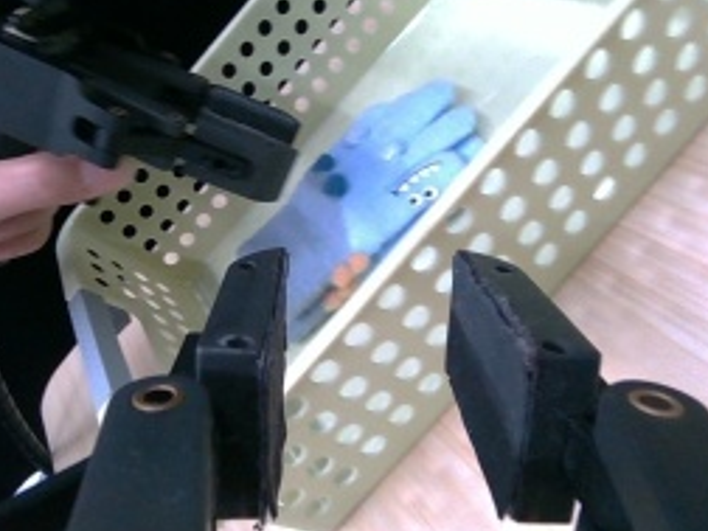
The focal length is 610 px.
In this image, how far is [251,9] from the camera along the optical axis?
0.314 m

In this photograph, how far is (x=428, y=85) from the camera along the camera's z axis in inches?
11.97

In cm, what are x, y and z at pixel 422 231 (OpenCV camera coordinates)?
(1.9, -0.9, 17.1)

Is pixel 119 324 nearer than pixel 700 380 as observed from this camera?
No

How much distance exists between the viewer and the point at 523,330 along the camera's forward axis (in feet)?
0.260

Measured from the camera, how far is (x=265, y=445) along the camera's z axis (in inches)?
3.00

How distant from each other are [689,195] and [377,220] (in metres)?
0.117

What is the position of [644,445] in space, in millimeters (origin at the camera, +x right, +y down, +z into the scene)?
(29, 18, 65)

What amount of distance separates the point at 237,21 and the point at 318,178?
0.097 metres

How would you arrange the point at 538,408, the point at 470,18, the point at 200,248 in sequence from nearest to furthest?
1. the point at 538,408
2. the point at 470,18
3. the point at 200,248

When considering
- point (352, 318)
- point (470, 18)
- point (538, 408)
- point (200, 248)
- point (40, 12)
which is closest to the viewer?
point (538, 408)

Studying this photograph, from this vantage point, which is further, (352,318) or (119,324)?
(119,324)

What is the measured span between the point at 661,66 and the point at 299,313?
0.167 m

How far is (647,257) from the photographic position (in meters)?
0.219

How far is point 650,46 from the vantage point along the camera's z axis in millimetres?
189

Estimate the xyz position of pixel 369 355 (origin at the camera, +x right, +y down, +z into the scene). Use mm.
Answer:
(4, 28, 190)

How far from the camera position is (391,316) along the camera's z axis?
18.6cm

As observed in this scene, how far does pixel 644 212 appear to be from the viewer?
8.96 inches

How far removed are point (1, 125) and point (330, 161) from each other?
0.495ft

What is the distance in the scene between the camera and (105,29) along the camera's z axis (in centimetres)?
24.6

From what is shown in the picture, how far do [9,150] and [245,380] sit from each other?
19.8cm

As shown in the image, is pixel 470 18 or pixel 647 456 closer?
pixel 647 456
